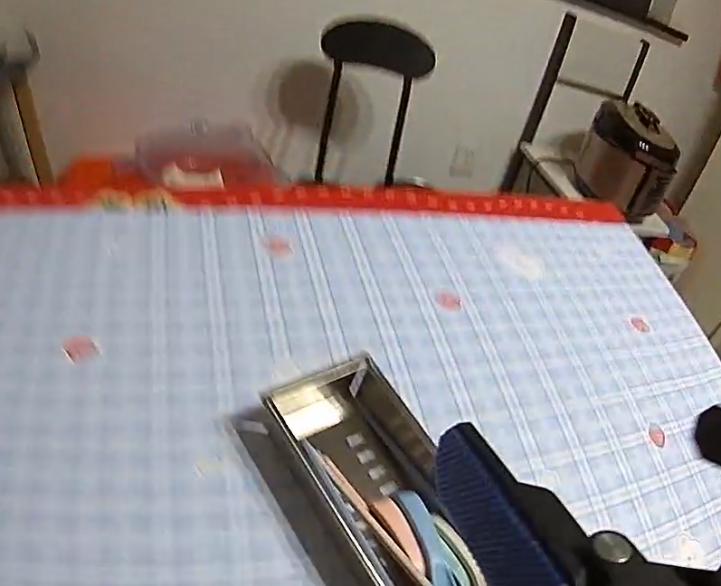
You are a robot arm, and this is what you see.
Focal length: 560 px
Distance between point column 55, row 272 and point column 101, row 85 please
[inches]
34.1 in

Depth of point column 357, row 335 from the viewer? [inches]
20.0 in

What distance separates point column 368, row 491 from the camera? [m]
0.400 m

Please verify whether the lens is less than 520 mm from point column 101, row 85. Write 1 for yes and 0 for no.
0

